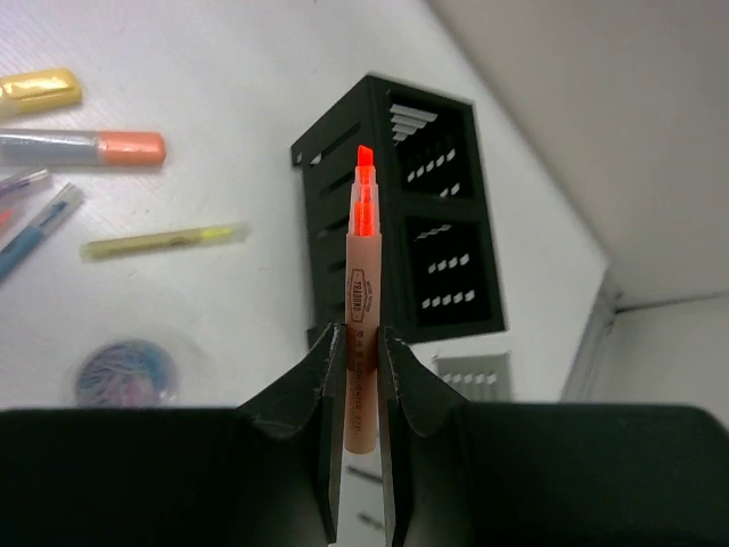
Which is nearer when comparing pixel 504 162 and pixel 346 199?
pixel 346 199

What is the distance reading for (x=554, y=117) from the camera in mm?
578

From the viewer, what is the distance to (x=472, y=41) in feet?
1.85

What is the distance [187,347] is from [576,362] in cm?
52.7

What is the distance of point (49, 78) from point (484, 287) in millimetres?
337

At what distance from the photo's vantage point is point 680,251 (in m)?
0.62

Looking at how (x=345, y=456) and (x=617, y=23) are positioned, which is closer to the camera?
(x=345, y=456)

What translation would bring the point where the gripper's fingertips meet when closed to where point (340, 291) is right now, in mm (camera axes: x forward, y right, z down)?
(191, -16, -6)

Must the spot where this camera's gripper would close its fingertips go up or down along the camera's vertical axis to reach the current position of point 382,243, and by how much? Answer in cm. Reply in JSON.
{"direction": "up", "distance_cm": 3.9}

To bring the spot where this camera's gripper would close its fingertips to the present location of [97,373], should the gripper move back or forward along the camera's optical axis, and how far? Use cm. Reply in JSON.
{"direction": "forward", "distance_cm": 11.2}

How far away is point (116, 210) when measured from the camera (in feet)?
1.06

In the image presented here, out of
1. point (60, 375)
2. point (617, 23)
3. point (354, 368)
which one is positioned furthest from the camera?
point (617, 23)

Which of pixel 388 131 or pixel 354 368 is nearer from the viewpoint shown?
pixel 354 368

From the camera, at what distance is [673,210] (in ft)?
1.90

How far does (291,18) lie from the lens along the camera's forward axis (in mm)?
437

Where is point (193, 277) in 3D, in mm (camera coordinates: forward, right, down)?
(344, -129, 5)

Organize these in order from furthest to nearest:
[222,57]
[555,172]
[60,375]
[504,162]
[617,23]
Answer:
[555,172] → [504,162] → [617,23] → [222,57] → [60,375]

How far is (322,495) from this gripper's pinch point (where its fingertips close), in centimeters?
7.5

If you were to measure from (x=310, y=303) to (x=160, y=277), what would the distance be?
0.410 feet

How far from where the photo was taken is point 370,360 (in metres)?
0.14

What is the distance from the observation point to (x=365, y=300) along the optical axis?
138 millimetres

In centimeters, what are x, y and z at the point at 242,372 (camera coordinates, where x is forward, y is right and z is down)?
(35.2, -9.3, 7.9)

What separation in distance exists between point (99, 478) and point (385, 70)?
1.717ft

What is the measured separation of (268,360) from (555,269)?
422mm

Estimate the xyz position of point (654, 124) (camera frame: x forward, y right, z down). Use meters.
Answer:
(0.520, 0.344, -0.172)

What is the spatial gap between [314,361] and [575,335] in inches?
23.16

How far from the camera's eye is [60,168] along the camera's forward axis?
30.6 cm
